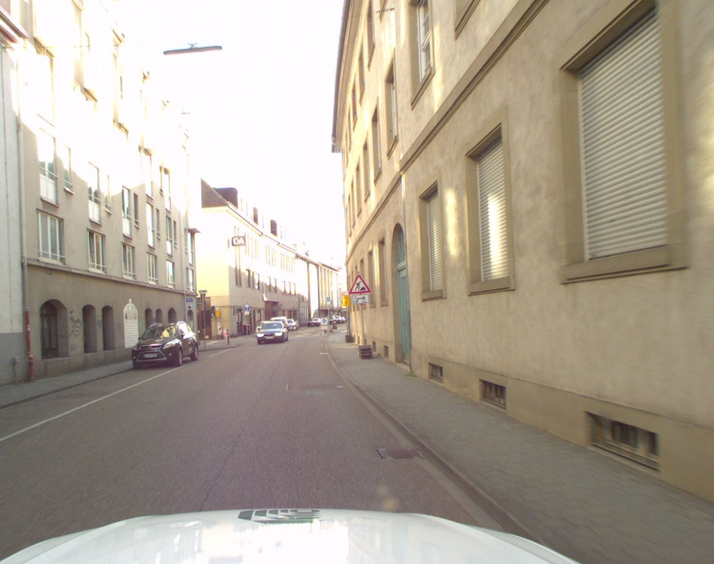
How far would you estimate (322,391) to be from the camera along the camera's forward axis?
34.5 feet

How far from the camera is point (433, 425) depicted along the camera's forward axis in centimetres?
667

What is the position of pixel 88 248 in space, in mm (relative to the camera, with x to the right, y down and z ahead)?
(-10106, -1291, 17373)

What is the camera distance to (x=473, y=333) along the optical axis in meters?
8.48

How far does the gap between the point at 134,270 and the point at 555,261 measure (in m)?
20.6

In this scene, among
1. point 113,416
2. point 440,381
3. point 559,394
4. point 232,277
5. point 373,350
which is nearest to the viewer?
point 559,394

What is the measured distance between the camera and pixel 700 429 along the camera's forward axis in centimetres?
409

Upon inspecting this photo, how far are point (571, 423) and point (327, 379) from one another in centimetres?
767

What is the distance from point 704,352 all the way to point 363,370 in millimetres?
10437

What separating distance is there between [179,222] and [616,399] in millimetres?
29353

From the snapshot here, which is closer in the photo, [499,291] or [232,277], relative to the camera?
[499,291]

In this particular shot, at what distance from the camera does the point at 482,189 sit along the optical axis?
8478mm

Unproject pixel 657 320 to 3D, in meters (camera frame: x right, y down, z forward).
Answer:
(2.39, 0.33, 4.55)

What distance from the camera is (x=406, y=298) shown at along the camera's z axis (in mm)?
14538

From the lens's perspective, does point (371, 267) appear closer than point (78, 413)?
No

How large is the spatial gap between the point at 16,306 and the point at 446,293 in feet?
37.4

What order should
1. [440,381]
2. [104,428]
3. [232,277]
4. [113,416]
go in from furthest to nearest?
[232,277] → [440,381] → [113,416] → [104,428]

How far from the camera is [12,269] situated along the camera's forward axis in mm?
12401

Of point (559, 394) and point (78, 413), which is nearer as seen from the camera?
point (559, 394)

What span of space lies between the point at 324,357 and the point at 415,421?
524 inches

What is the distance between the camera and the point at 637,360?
4.76 meters

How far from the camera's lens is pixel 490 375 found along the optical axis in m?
7.79

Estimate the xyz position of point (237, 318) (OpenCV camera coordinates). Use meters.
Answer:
(-12.12, 3.59, 48.40)
